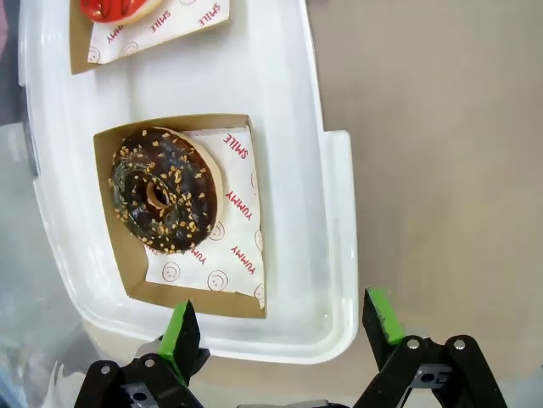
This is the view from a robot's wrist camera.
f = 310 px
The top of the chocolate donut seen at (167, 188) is 1.7 inches above the table.
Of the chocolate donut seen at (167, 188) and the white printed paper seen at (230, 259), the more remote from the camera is the white printed paper.
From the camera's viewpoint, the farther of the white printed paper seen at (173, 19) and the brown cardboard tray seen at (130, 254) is the brown cardboard tray.
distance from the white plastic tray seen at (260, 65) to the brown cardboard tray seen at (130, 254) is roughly 7.3 inches
